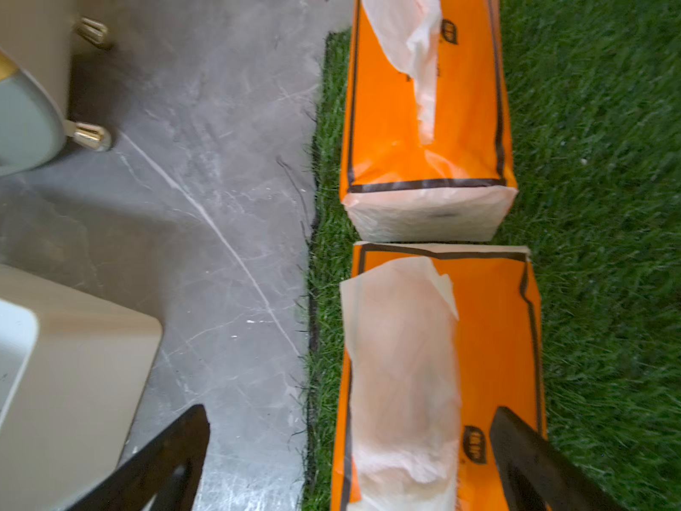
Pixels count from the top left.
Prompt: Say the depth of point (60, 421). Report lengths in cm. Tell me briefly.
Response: Close to 17.0 cm.

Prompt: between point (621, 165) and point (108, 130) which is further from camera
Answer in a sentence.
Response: That would be point (108, 130).

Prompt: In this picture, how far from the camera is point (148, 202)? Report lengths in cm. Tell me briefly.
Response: 27.4 cm.

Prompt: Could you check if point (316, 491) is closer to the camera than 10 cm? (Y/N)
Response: N

